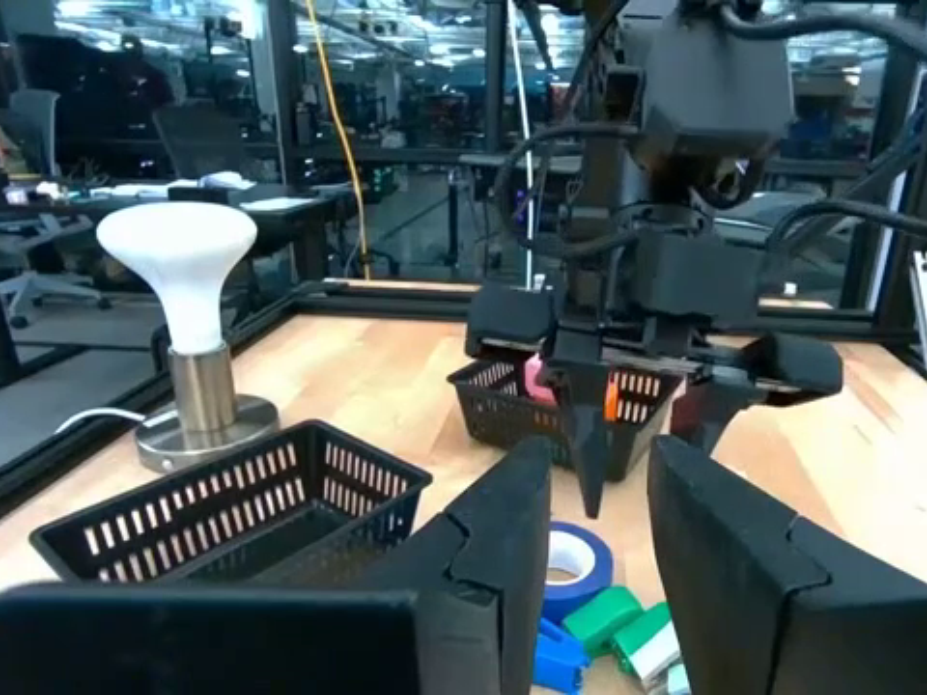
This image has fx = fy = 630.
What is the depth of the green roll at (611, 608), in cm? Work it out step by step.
Actual size ≈ 3.5 cm
Edge pixels: (579, 639), (630, 591)
Size in the image = √((630 − 579)² + (639 − 591)²) = 70 px
Depth = focal length × actual size / size in the image = 630 × 3.5 / 70 = 31.5 cm
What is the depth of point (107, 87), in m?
3.244
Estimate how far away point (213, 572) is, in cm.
34.6
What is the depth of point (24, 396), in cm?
262.3
